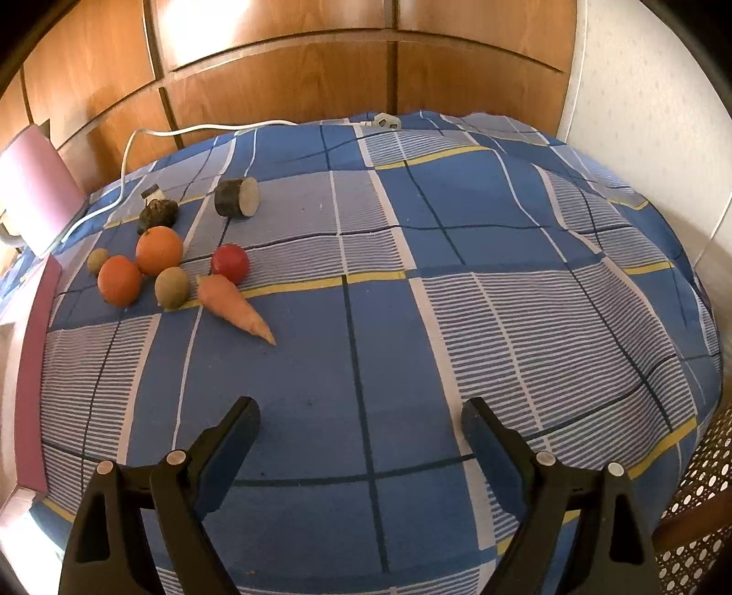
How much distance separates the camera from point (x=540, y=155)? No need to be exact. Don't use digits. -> Thirty-one centimetres
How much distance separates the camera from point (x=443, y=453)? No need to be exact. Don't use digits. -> Ten centimetres
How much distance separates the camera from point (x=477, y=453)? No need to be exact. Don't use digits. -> Nine centimetres
